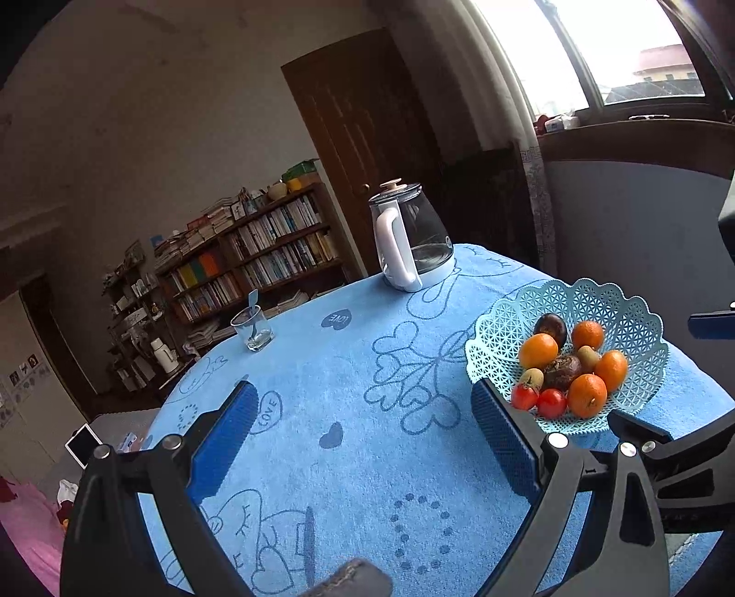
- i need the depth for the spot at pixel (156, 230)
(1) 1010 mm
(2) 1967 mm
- 2
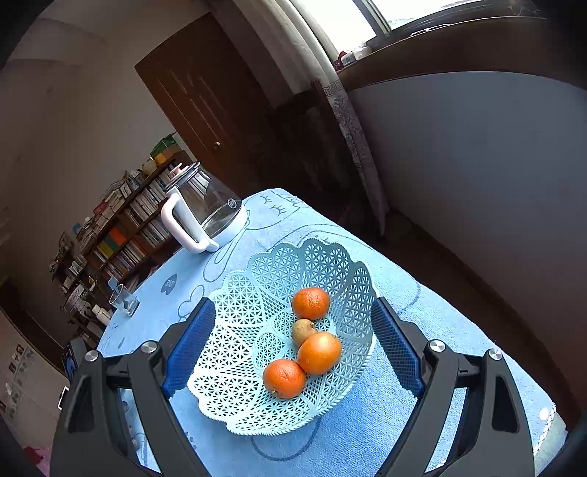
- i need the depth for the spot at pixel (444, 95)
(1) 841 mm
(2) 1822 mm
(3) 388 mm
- 3
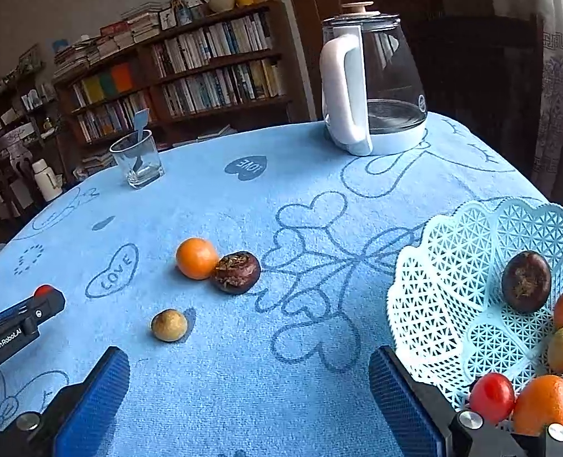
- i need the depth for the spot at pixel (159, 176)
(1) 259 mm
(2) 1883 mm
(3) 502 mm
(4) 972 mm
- 3
